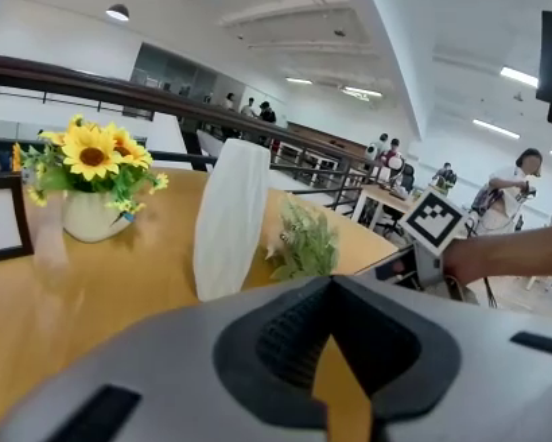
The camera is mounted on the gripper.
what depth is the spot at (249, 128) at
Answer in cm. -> Looking through the camera, the spot at (249, 128) is about 88.6 centimeters away.
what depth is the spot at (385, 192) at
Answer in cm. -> Looking through the camera, the spot at (385, 192) is about 160.6 centimeters away.
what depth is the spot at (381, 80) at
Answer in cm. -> Looking through the camera, the spot at (381, 80) is about 383.3 centimeters away.
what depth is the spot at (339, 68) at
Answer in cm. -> Looking through the camera, the spot at (339, 68) is about 414.8 centimeters away.
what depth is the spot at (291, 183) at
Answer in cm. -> Looking through the camera, the spot at (291, 183) is about 334.0 centimeters away.
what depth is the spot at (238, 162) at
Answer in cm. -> Looking through the camera, the spot at (238, 162) is about 19.1 centimeters away.
